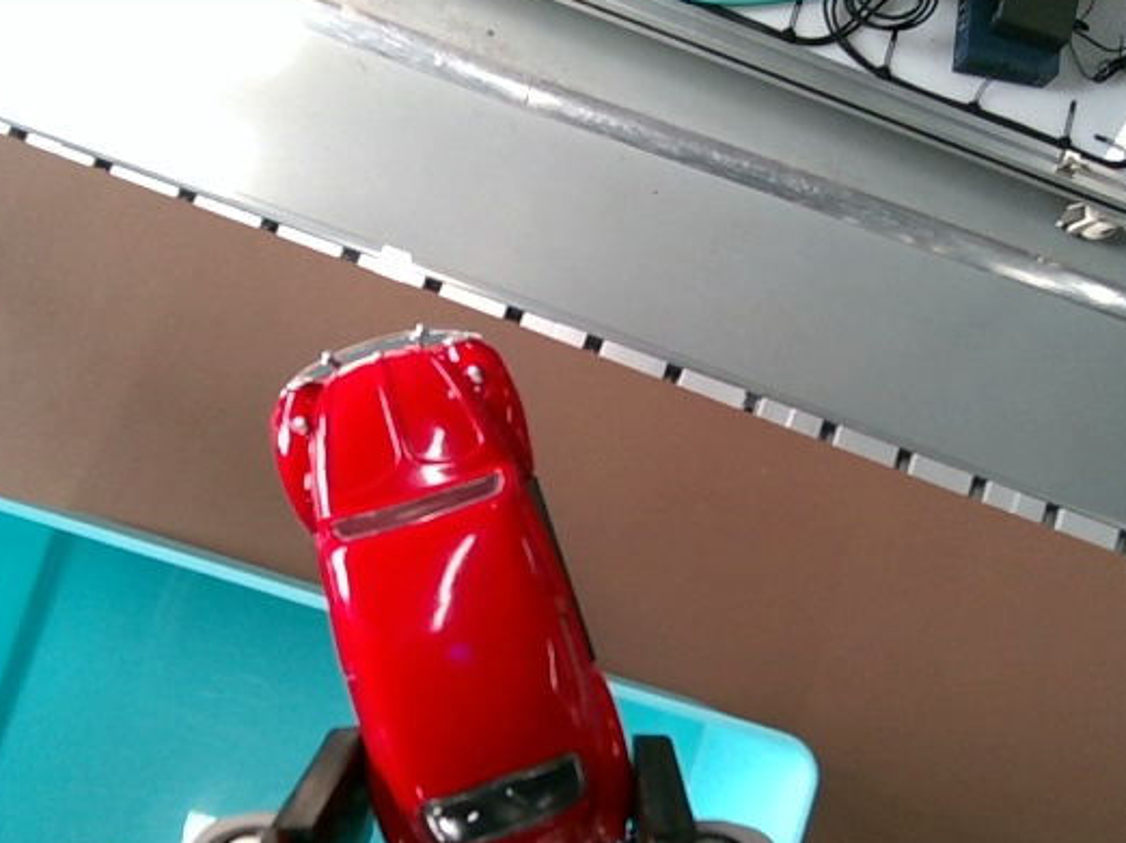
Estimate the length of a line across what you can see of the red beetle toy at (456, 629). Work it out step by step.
Real size ≈ 4.0 cm
Edge pixels: (340, 664), (572, 595)
Size in the image = √((572 - 340)² + (664 - 595)²) = 242 px
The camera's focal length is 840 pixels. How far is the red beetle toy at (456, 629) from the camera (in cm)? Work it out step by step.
Distance from the camera = focal length × real size / size in the image = 840 × 4.0 / 242 = 13.9 cm
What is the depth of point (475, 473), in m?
0.14
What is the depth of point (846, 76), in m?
1.10
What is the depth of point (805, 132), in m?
1.21
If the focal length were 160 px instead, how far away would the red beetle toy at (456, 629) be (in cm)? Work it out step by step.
Distance from the camera = focal length × real size / size in the image = 160 × 4.0 / 242 = 2.6 cm
